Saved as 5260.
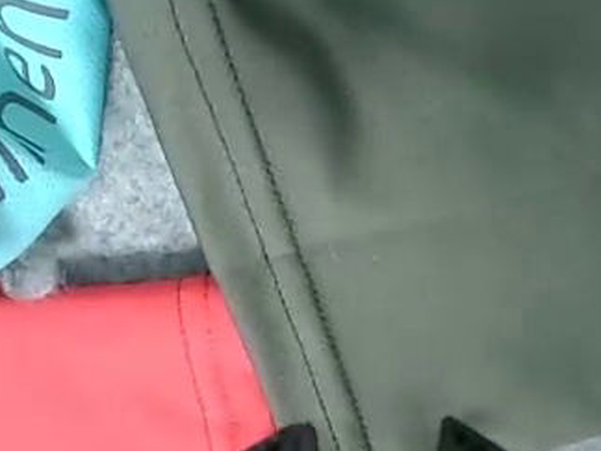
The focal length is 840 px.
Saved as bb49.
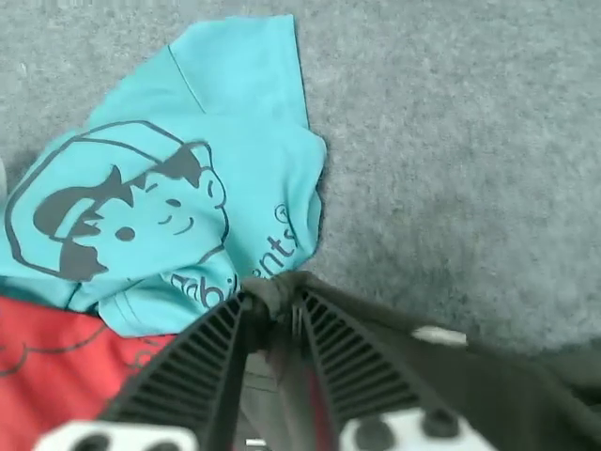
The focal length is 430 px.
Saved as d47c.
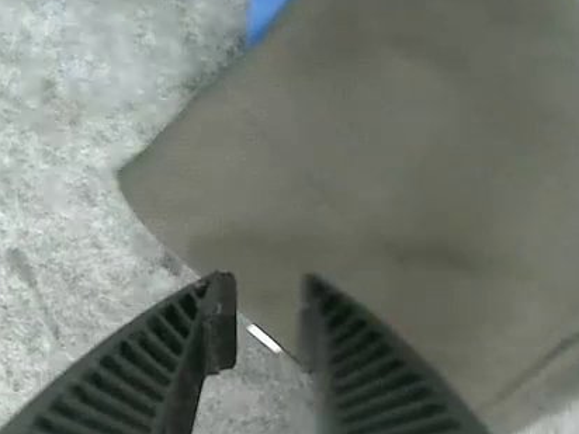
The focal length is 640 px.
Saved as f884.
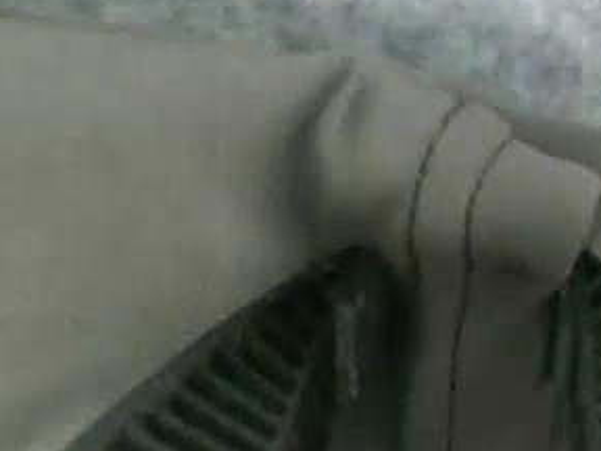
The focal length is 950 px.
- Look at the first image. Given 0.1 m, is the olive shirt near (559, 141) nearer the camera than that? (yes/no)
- no
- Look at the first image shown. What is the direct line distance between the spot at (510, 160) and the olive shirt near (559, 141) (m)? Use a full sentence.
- The distance separating the spot at (510, 160) and the olive shirt near (559, 141) is roughly 0.012 m.
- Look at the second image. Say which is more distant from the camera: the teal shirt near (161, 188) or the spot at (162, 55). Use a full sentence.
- From the camera's viewpoint, the farther of the teal shirt near (161, 188) and the spot at (162, 55) is the spot at (162, 55).
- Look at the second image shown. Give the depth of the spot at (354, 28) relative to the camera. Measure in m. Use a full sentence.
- The estimated depth of the spot at (354, 28) from the camera is 0.305 m.
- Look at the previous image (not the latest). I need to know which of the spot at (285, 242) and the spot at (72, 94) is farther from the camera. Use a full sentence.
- Between the spot at (285, 242) and the spot at (72, 94), the object deeper in the scene is the spot at (72, 94).
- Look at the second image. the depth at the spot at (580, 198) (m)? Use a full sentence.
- Measured from the camera, the spot at (580, 198) is 0.271 m away.
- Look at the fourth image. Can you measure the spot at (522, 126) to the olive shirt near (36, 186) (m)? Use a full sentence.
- The spot at (522, 126) and the olive shirt near (36, 186) sit about 0.066 m from each other.
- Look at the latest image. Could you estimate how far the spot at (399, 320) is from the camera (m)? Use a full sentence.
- The picture puts the spot at (399, 320) at a depth of 0.131 m.
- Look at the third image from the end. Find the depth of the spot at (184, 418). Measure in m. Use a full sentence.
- The distance from the camera to the spot at (184, 418) comes out to 0.081 m.
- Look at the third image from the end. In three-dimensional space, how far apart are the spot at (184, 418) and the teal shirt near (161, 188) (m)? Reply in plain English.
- Straight-line distance, the spot at (184, 418) to the teal shirt near (161, 188): 0.196 m.
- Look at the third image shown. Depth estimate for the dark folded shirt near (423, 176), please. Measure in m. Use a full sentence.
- The camera is separated from the dark folded shirt near (423, 176) by 0.204 m.
